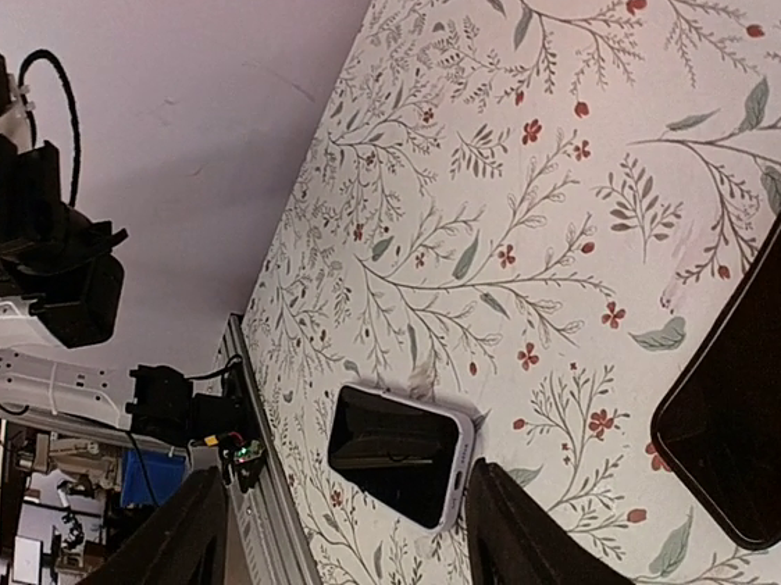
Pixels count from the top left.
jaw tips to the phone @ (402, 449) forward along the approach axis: 14cm.
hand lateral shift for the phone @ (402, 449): 4cm to the right.
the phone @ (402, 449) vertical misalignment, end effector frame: 15cm down.
